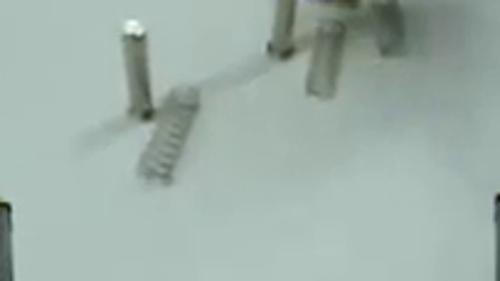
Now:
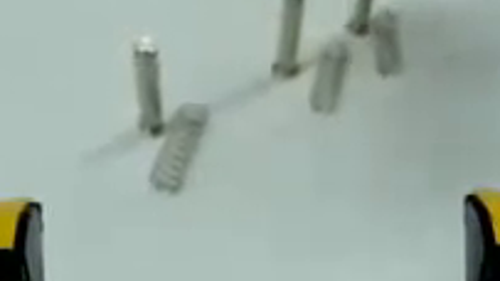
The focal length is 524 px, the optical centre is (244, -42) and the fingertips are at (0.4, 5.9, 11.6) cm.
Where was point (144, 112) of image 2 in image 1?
[133, 97]
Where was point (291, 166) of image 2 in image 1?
[287, 151]
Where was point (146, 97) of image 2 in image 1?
[135, 82]
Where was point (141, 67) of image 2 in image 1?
[129, 52]
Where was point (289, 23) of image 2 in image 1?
[284, 2]
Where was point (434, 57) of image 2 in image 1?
[436, 38]
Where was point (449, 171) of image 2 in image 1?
[454, 157]
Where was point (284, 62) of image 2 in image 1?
[279, 43]
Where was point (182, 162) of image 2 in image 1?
[174, 148]
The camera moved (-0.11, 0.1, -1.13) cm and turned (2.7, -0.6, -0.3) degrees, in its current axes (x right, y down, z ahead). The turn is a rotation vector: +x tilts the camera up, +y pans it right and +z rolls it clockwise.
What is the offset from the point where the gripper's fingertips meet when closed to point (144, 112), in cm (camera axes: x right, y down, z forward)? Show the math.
In image 1: (133, 97)
Lens distortion: too large to triangulate
Depth by eye ≈ 26.0 cm
Right of the camera ≈ -5.2 cm
Down from the camera ≈ 8.0 cm
From the fingertips = (right, down, depth) − fingertips = (-5.2, 8.0, 26.0) − (0.4, 5.9, 11.6) = (-5.6, 2.1, 14.4) cm
Would closing now pinch that exact spot? no
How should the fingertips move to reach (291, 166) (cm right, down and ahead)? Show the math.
In image 1: (287, 151)
Lens distortion: too large to triangulate
Depth by eye ≈ 25.3 cm
Right of the camera ≈ 2.4 cm
Down from the camera ≈ 10.7 cm
From the fingertips = (right, down, depth) − fingertips = (2.4, 10.7, 25.3) − (0.4, 5.9, 11.6) = (2.0, 4.8, 13.7) cm
Would closing now pinch that exact spot? no
